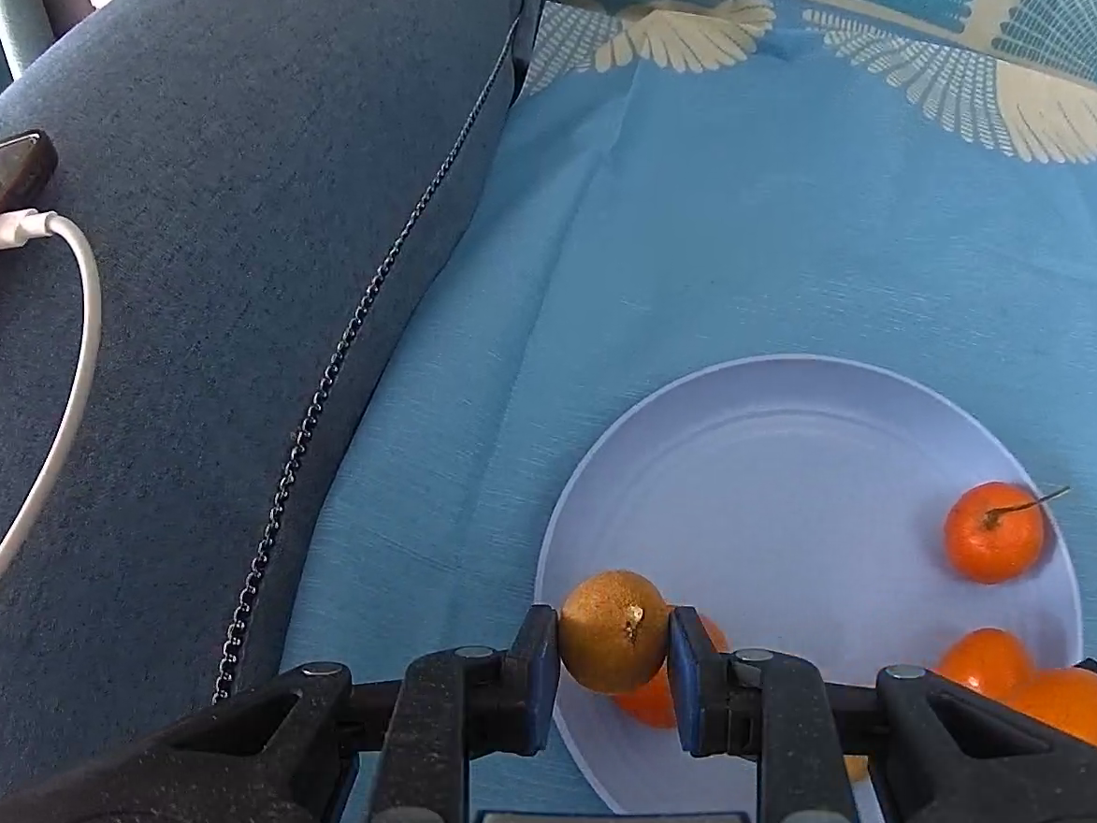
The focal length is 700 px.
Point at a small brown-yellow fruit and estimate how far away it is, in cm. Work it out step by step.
Location: (613, 621)
Endpoints: (613, 570), (613, 693)
Size in pixels = 693 - 570 = 123 px
True size ~ 2.4 cm
Depth = focal length * true size / size in pixels = 700 * 2.4 / 123 = 13.7 cm
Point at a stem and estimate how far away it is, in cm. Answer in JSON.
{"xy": [991, 515], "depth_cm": 22.5}
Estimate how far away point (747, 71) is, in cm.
40.8
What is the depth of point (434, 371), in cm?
27.1
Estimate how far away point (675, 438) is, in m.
0.259
